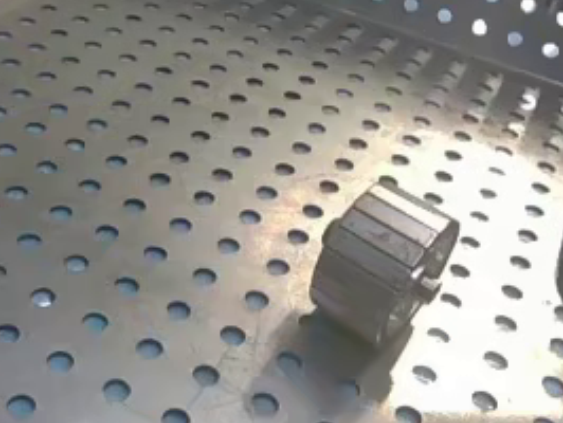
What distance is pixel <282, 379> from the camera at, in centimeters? 19.3 cm.
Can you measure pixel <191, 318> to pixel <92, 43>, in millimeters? 139 mm
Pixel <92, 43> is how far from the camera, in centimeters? Around 29.8 cm.
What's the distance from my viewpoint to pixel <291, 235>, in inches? The depth is 9.3 in.
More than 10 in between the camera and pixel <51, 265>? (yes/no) no
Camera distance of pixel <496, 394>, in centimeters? Its depth is about 20.4 cm.
